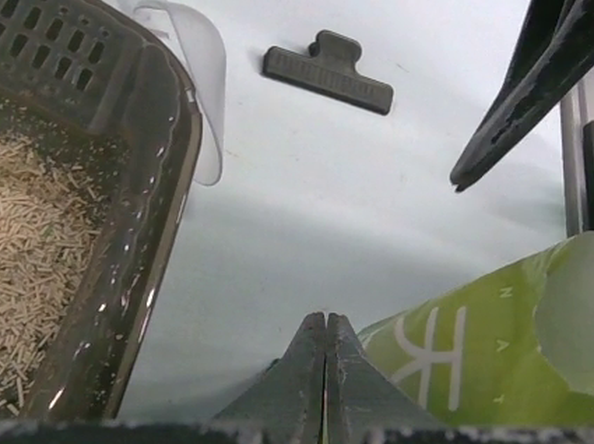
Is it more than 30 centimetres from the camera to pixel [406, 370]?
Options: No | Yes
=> No
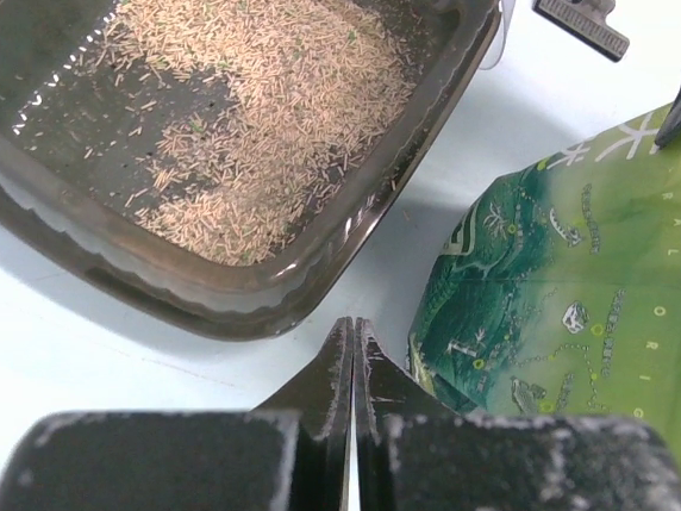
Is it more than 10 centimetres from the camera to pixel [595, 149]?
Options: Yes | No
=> Yes
